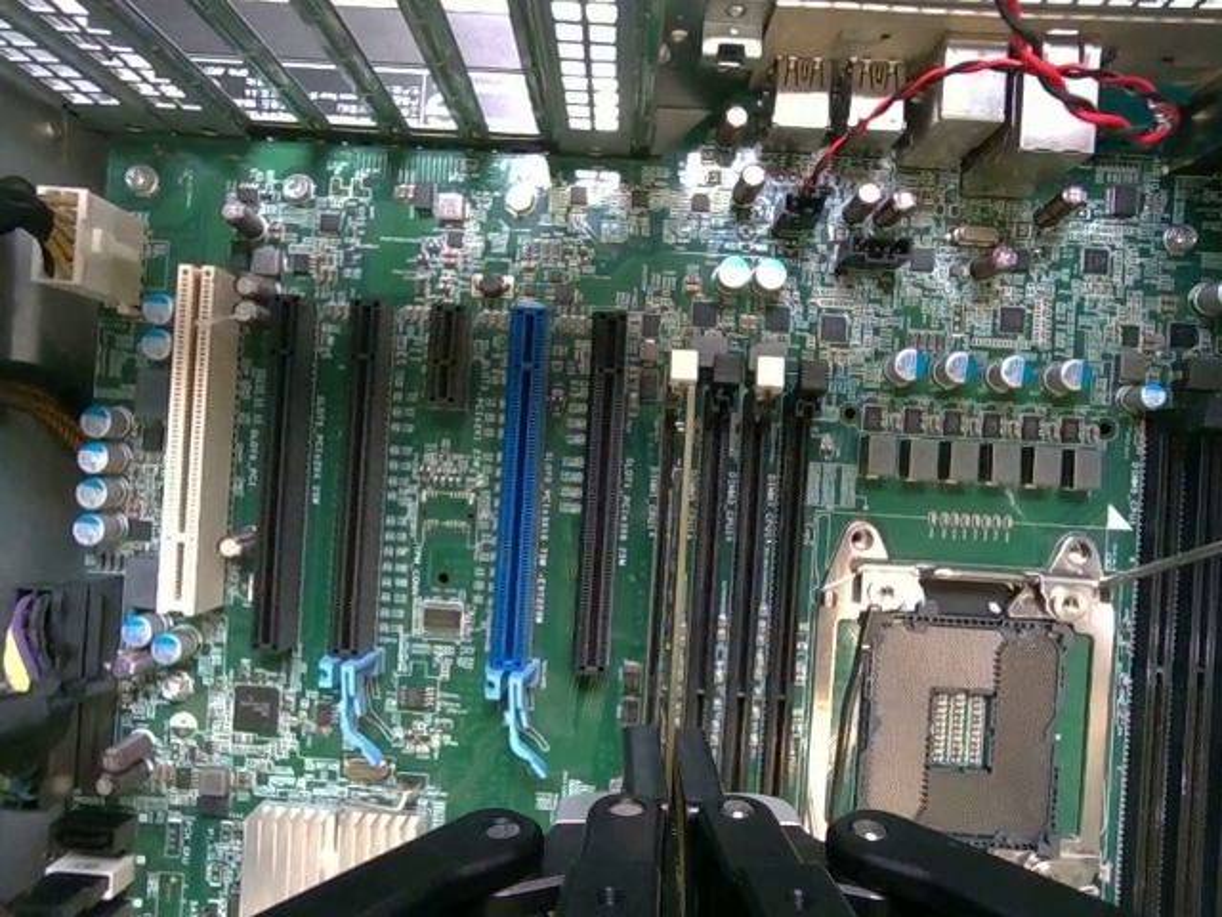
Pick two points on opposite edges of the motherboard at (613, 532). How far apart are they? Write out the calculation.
Physical size ≈ 27.2 cm
Edge pixels: (79, 526), (1136, 539)
Size in pixels = √((1136 - 79)² + (539 - 526)²) = 1057 px
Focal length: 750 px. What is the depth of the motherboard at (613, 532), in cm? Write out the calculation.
Distance = focal length · physical size / size in pixels = 750 · 27.2 / 1057 = 19.3 cm
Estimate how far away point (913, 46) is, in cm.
17.1
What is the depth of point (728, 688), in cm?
19.3
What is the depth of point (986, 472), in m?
0.190
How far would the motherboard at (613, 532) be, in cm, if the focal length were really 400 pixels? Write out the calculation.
Distance = focal length · physical size / size in pixels = 400 · 27.2 / 1057 = 10.3 cm
